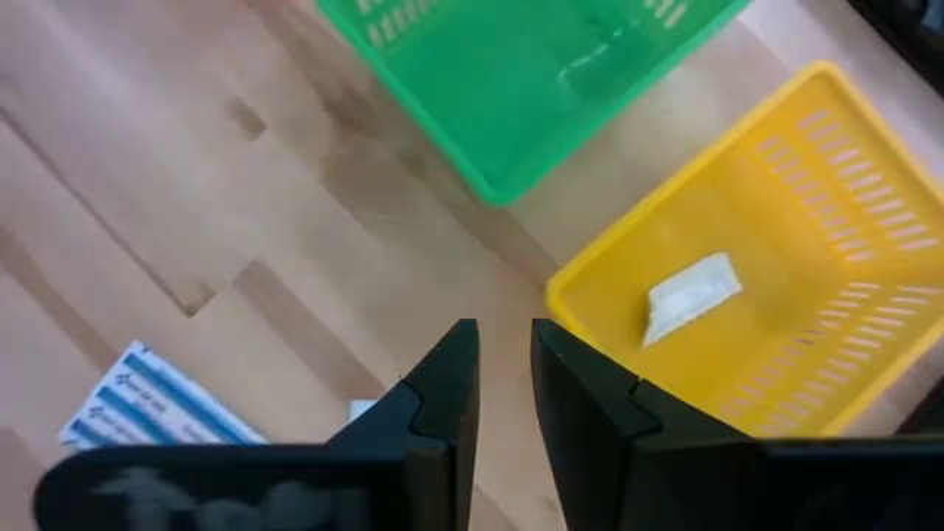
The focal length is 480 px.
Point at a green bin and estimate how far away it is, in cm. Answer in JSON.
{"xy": [512, 73], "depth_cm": 23.9}
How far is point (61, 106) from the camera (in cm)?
22.5
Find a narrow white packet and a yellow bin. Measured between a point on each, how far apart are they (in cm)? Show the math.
Narrow white packet: pixel (699, 286), depth: about 23.3 cm
Yellow bin: pixel (807, 198), depth: about 23.0 cm
Offset across the image: about 6.7 cm
Depth offset = 23.3 - 23.0 = 0.3 cm
Total distance = sqrt(offset across the image^2 + depth offset^2) = sqrt(6.7^2 + 0.3^2) = 6.7 cm
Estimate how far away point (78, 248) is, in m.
0.219
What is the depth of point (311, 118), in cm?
23.1
